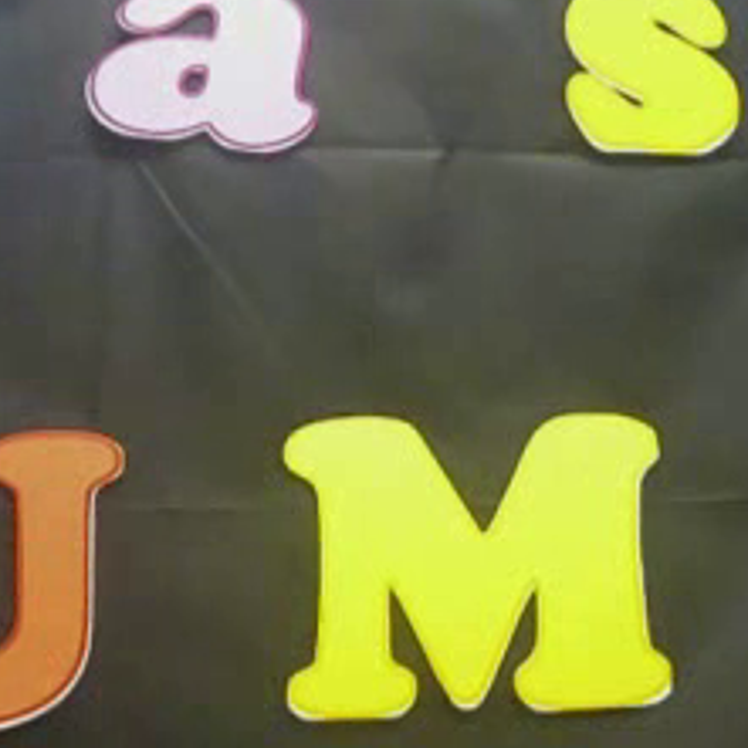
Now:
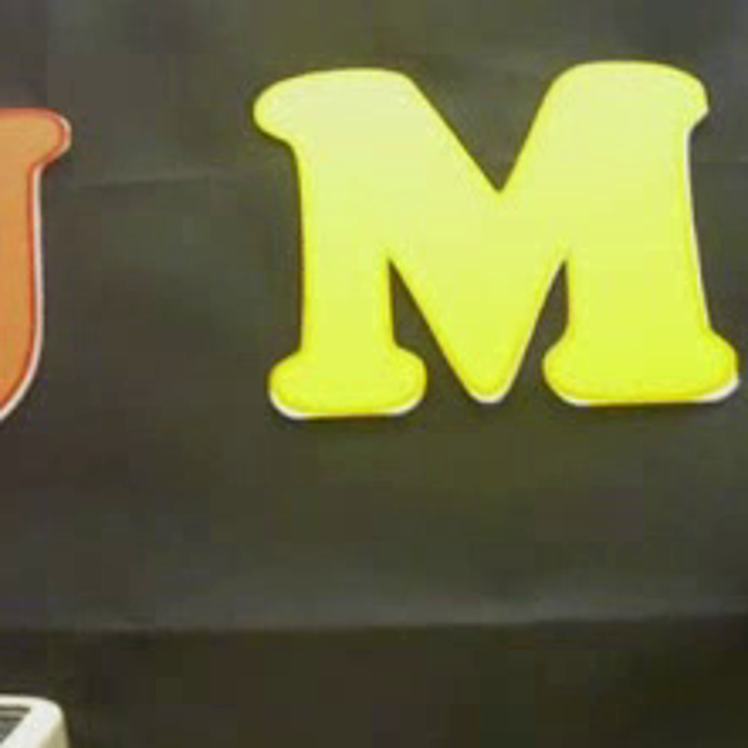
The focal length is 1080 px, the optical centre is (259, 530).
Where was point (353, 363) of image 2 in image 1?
[357, 676]
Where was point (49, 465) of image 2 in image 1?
[91, 747]
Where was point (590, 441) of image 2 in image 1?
[548, 738]
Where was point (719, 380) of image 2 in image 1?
[656, 688]
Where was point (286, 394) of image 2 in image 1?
[299, 699]
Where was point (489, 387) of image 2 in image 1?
[468, 696]
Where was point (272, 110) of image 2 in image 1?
[298, 451]
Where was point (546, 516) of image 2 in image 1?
out of view
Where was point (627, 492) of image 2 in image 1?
out of view
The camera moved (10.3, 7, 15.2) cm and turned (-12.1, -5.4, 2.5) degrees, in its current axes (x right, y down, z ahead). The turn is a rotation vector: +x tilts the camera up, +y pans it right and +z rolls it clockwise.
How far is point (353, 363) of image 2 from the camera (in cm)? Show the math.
In image 1: (357, 676)
Lens distortion: too large to triangulate
Estimated depth ≈ 75.5 cm
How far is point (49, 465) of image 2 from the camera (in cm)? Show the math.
In image 1: (91, 747)
Lens distortion: too large to triangulate
Estimated depth ≈ 78.3 cm
